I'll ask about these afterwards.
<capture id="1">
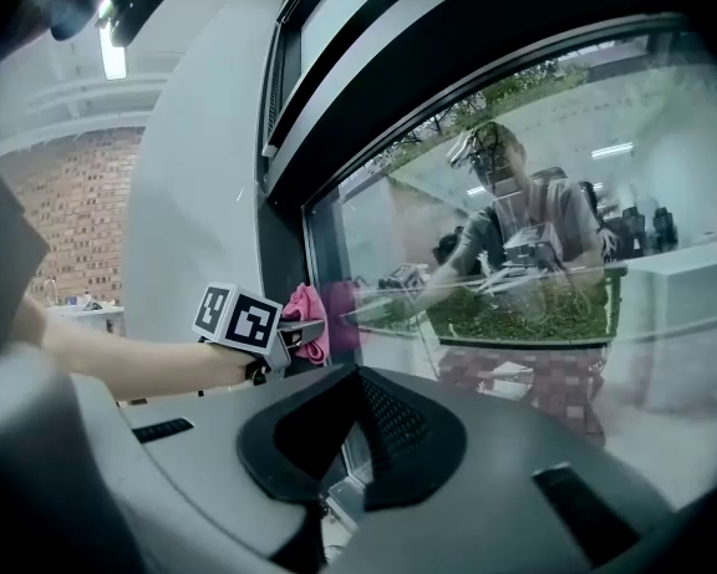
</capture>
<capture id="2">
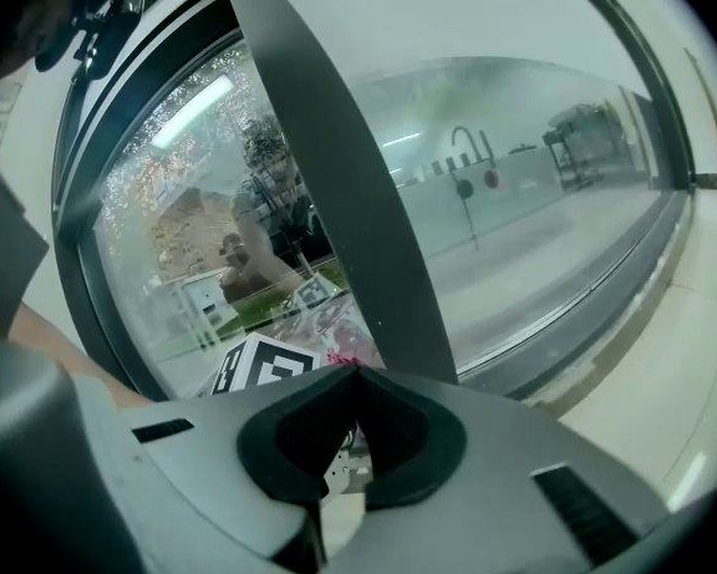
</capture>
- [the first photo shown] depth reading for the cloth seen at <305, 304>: 32.3 cm
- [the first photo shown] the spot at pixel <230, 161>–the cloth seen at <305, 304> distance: 34.2 cm
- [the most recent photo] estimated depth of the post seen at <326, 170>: 11.4 cm
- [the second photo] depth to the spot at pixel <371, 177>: 11.5 cm
